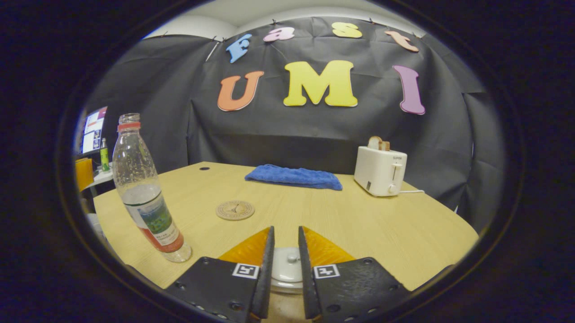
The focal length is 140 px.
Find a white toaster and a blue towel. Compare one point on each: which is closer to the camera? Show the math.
White toaster: pixel (380, 170), depth ≈ 37.7 cm
Blue towel: pixel (294, 176), depth ≈ 53.2 cm
Depths: 37.7 < 53.2
Closer to the camera: white toaster
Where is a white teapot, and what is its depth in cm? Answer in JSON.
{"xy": [287, 271], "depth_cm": 7.1}
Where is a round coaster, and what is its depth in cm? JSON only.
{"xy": [235, 210], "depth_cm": 30.4}
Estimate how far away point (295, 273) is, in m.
0.069
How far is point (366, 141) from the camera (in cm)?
56.8
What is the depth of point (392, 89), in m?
0.437
